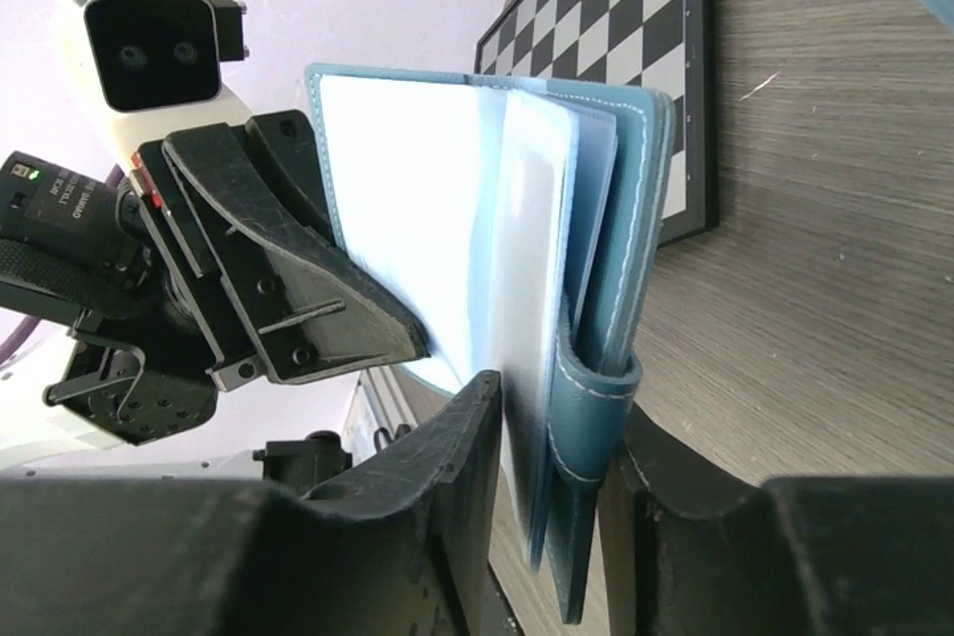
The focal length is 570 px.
1. What about the chessboard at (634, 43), within 100 mm of the jaw tips? Reply YES or NO.
NO.
